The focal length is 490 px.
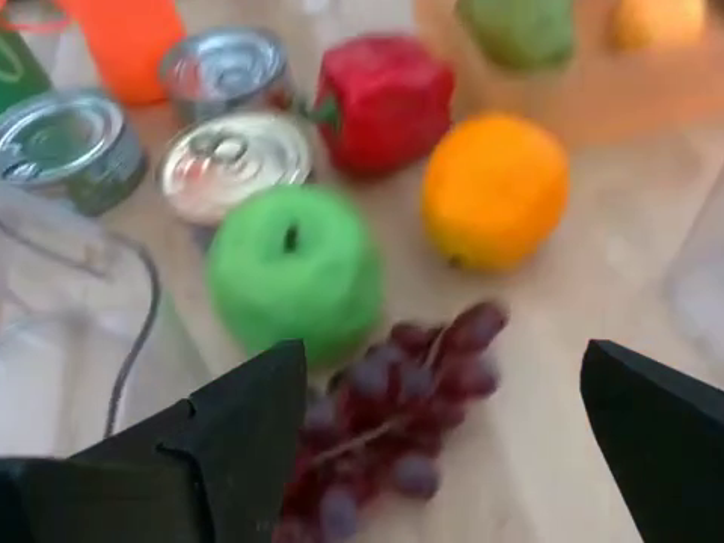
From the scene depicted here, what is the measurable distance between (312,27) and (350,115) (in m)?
0.194

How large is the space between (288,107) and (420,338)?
0.218 meters

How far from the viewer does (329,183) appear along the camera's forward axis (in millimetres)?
312

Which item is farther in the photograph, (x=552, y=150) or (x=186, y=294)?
(x=186, y=294)

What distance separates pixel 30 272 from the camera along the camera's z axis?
0.293 metres

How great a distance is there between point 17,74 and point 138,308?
0.190 meters

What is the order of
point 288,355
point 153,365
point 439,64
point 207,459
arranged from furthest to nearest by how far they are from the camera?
point 439,64, point 153,365, point 288,355, point 207,459

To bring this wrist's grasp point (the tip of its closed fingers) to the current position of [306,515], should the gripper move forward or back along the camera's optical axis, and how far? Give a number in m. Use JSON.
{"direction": "forward", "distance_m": 0.070}

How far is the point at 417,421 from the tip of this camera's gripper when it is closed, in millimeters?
87

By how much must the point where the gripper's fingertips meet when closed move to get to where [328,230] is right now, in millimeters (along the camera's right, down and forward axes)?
(-32, -36, 96)

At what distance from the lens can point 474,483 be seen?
20.5cm

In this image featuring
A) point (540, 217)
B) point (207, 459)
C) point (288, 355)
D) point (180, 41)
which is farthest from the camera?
point (180, 41)

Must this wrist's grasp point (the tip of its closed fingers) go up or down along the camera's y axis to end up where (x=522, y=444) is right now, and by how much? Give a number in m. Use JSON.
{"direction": "down", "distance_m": 0.057}

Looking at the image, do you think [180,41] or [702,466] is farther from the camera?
[180,41]

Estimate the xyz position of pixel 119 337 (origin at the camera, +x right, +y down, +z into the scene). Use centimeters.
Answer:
(-12.6, 3.4, 26.3)

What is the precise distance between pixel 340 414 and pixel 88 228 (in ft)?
0.714

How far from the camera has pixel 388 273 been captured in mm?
270

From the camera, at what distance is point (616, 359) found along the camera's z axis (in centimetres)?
8.9

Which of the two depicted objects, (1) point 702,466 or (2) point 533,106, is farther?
(2) point 533,106

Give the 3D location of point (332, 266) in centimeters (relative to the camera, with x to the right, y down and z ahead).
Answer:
(-1.1, -0.2, 19.8)

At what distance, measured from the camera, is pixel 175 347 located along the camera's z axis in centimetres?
25.6

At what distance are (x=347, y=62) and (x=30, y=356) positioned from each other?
22.9cm

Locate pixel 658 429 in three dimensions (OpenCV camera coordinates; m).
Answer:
(0.048, 0.025, 0.075)

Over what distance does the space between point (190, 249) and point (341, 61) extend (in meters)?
0.139

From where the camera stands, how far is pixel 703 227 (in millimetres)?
267

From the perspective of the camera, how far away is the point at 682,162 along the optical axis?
0.296 m

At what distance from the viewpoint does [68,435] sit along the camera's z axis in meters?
0.235
